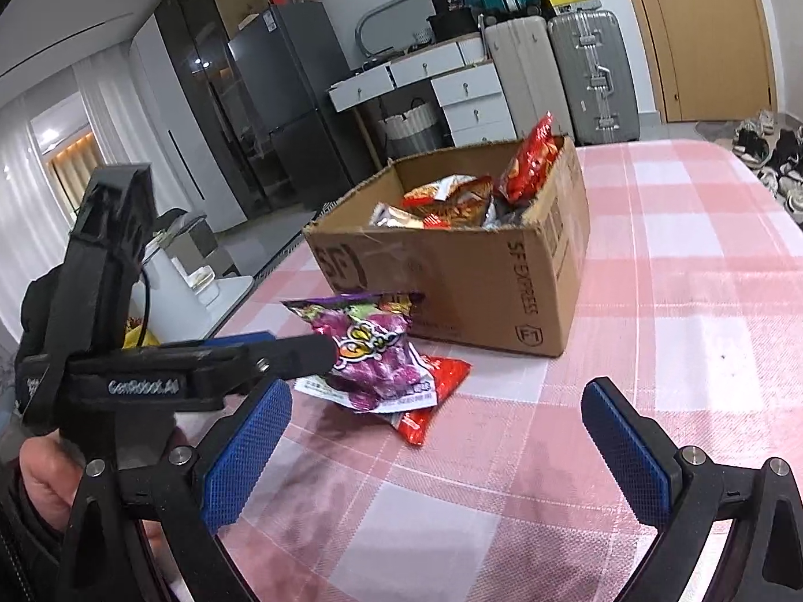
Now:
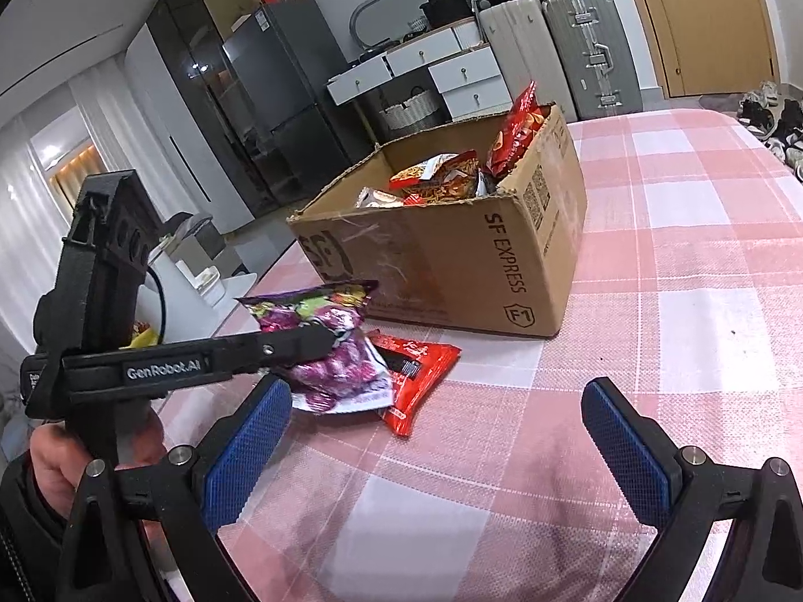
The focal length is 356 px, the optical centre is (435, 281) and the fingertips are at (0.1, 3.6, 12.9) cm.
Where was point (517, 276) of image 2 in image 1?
[531, 299]
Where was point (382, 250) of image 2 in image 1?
[401, 267]
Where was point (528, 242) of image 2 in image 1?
[545, 269]
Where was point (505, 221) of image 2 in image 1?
[527, 249]
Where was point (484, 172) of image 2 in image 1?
[496, 196]
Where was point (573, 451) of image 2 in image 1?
[576, 459]
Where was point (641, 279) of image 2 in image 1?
[639, 305]
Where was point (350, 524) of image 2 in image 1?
[361, 527]
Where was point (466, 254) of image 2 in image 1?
[484, 277]
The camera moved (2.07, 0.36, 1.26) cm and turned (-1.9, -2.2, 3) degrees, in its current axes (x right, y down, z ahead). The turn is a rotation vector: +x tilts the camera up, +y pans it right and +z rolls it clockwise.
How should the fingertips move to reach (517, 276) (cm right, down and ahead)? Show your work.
In image 1: (531, 299)
Lens distortion: too large to triangulate
Depth by eye ~ 19.7 cm
Right of the camera = (x - centre x) * depth / focal length = (517 - 435) * 19.7 / 356 = 4.5 cm
Down from the camera = (y - centre y) * depth / focal length = (276 - 281) * 19.7 / 356 = -0.3 cm
From the fingertips = (right, down, depth) - fingertips = (4.5, -0.3, 19.7) - (0.1, 3.6, 12.9) = (4.4, -3.9, 6.8) cm
Between the fingers? no
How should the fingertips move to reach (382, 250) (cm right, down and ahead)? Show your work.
In image 1: (401, 267)
Lens distortion: small
With the camera's turn undone = (401, 267) rotated by (1.9, 2.2, -3) degrees = (414, 257)
Disparity in x = 414 - 382 = 32 px
Pixels from centre = 414 - 435 = -21 px
Depth = (focal length * move right - pixels from centre * move ahead) / disparity = (356 * 2.07 - (-21) * 1.26) / 32 = (736.92 - (-26.46)) / 32 = 763.38 / 32 = 23.9 cm
Right of the camera = (x - centre x) * depth / focal length = (382 - 435) * 23.9 / 356 = -3.6 cm
Down from the camera = (y - centre y) * depth / focal length = (250 - 281) * 23.9 / 356 = -2.1 cm
From the fingertips = (right, down, depth) - fingertips = (-3.6, -2.1, 23.9) - (0.1, 3.6, 12.9) = (-3.7, -5.7, 11.0) cm
Between the fingers? no
